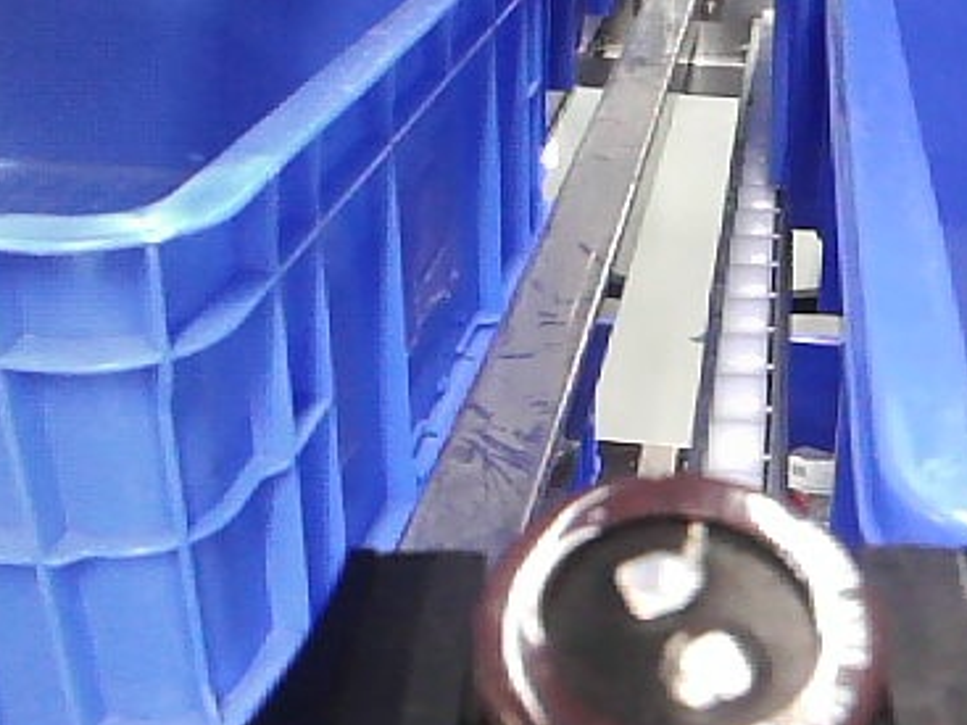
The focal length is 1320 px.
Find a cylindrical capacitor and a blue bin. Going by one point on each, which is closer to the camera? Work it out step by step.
Cylindrical capacitor: at (675, 649), depth ≈ 9.1 cm
Blue bin: at (183, 133), depth ≈ 67.9 cm
Compare the depths: 9.1 < 67.9
Closer to the camera: cylindrical capacitor
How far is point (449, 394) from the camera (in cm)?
48.7
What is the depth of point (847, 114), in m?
0.314
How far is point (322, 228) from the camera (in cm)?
32.2
